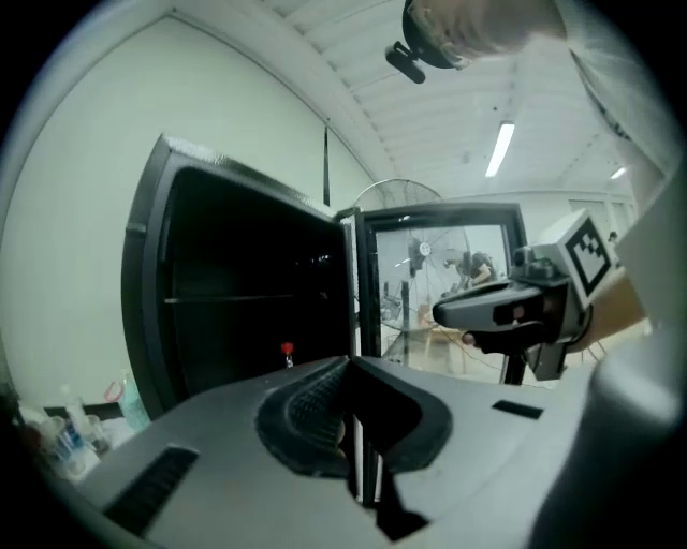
How far back from the lens is pixel (267, 136)? (in millimetres) Reply in plain English. Pixel (267, 136) sits about 796 mm away.
Who is nearer to the camera, pixel (420, 179) or pixel (317, 217)? Reply in plain English. Pretty sure it's pixel (317, 217).
Which sits in front relative to the camera, pixel (426, 169) or pixel (353, 317)? Reply in plain English. Closer: pixel (353, 317)
